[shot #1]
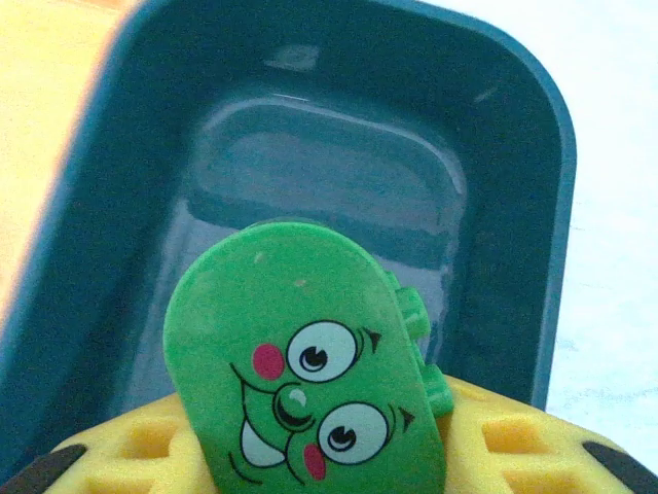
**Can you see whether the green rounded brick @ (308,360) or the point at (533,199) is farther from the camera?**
The point at (533,199) is further away.

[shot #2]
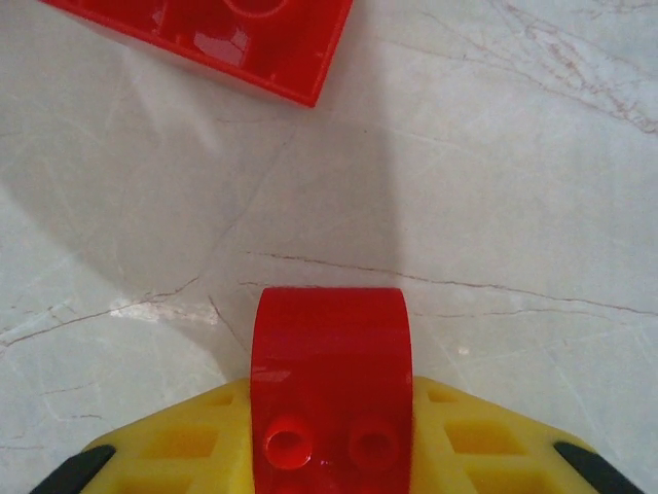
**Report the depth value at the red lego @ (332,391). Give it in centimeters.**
It's about 7.5 centimeters away.

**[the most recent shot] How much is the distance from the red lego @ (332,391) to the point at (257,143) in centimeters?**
~5.3 centimeters

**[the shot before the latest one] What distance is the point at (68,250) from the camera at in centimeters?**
The camera is 13.0 centimeters from the point at (68,250).

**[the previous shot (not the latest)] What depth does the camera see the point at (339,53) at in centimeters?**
About 17.0 centimeters from the camera.

